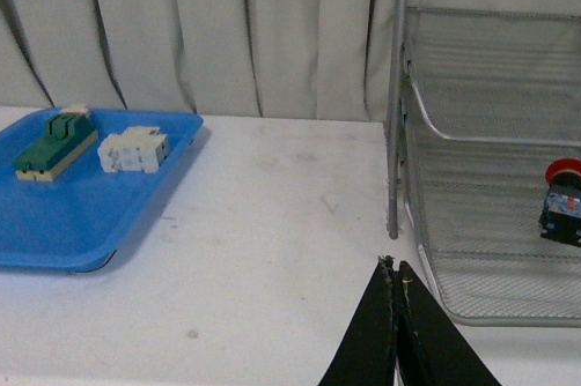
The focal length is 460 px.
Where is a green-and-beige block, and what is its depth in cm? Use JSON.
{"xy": [53, 142], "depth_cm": 60.0}
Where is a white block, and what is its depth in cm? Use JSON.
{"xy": [133, 150], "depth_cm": 58.2}
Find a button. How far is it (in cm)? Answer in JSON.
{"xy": [570, 203], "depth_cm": 38.7}
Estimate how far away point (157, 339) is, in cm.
38.5
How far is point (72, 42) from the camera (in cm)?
66.9
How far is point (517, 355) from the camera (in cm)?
37.8
